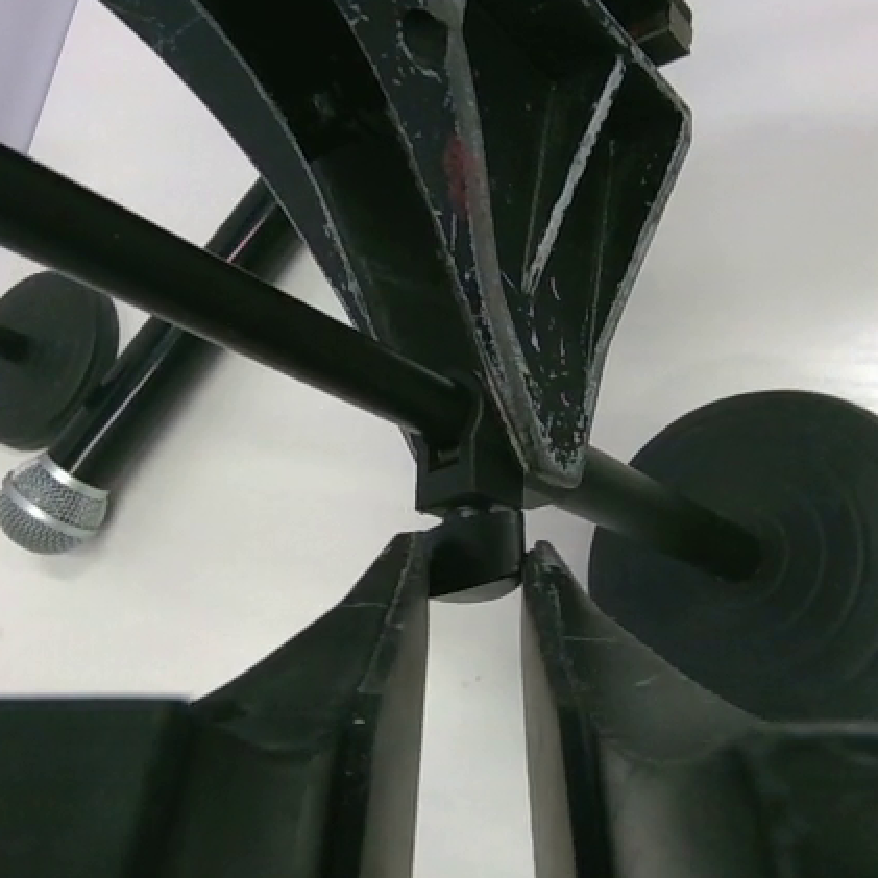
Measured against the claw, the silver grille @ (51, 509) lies left.
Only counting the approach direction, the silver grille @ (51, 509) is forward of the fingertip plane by 15.1 cm.
